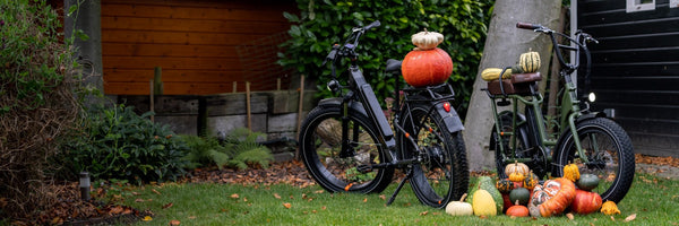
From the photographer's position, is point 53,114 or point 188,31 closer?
point 53,114

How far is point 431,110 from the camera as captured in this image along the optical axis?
17.0ft

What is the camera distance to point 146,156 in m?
6.95

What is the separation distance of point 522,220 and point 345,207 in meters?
1.29

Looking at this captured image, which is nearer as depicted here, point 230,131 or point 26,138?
point 26,138

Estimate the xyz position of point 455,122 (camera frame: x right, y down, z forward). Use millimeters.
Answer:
(756, 63, 4988)

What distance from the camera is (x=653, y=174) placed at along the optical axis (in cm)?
752

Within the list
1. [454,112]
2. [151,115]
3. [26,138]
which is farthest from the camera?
[151,115]

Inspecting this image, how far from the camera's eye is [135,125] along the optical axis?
6.99m

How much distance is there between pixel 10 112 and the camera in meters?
4.23

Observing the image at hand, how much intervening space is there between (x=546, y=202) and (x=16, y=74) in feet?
10.5

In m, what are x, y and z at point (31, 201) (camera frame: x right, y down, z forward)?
(-1.82, 0.52, 4.52)

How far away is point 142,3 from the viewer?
9266 millimetres

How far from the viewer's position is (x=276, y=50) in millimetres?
9672

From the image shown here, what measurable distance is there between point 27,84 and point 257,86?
5419 millimetres

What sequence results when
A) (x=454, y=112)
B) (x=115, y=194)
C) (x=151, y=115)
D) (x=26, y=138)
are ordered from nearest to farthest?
(x=26, y=138) < (x=454, y=112) < (x=115, y=194) < (x=151, y=115)

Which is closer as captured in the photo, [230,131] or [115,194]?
[115,194]

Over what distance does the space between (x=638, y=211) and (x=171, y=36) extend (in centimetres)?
617

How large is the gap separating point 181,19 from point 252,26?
900mm

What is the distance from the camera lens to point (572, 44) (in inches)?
393

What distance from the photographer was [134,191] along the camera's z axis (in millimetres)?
6398

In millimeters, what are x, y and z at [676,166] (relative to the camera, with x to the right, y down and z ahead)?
(3670, 586, 8344)

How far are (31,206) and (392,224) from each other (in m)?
2.14
